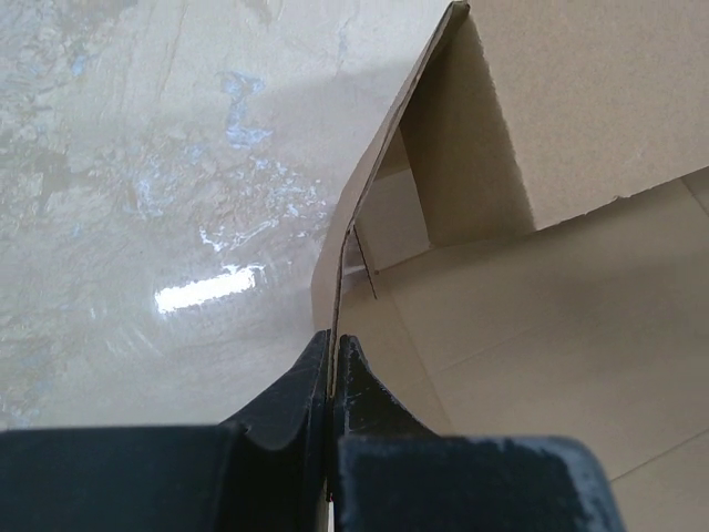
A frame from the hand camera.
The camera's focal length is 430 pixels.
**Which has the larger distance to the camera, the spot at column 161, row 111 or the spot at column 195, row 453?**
The spot at column 161, row 111, it's more distant.

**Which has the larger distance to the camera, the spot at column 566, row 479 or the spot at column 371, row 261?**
The spot at column 371, row 261, it's more distant.

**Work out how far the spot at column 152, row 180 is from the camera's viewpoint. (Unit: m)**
0.300 m from the camera.

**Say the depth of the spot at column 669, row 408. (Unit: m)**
I'd say 0.295 m.

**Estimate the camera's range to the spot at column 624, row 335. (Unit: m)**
About 0.300 m.

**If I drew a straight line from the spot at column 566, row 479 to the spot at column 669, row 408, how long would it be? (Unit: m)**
Estimated: 0.341 m.

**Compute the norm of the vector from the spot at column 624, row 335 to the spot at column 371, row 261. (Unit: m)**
Straight line: 0.185 m.

